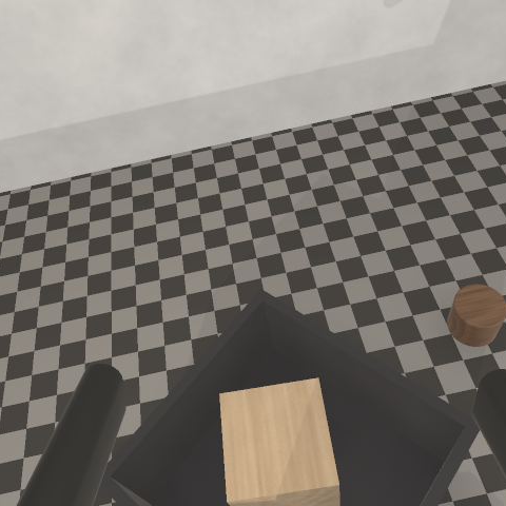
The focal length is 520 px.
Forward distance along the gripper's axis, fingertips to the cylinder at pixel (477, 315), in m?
0.143 m
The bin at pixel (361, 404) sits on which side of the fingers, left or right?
Right
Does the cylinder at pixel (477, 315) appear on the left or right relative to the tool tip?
Right
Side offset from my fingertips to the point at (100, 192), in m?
0.133 m left
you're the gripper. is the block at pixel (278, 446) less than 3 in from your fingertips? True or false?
False
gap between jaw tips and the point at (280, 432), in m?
0.118 m
